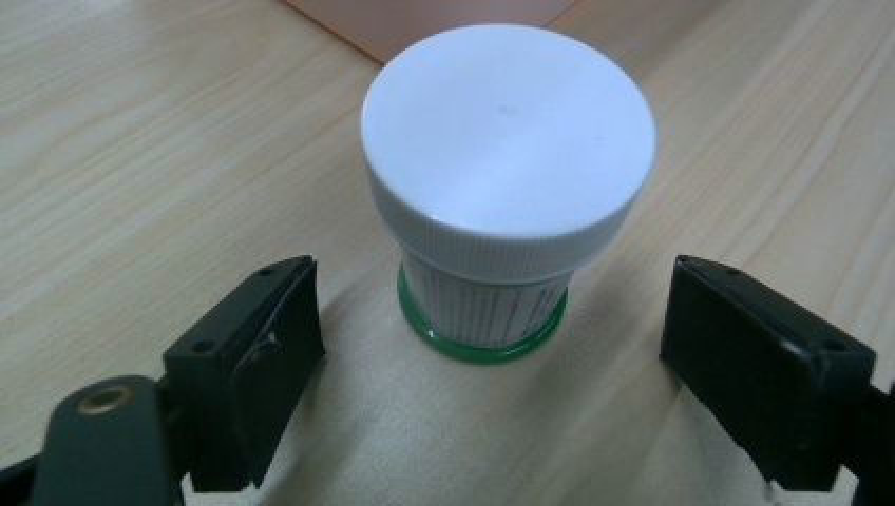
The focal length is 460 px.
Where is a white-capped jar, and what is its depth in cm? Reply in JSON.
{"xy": [507, 178], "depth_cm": 5.7}
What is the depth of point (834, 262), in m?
0.115
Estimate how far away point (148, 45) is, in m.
0.151
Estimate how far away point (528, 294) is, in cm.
7.0
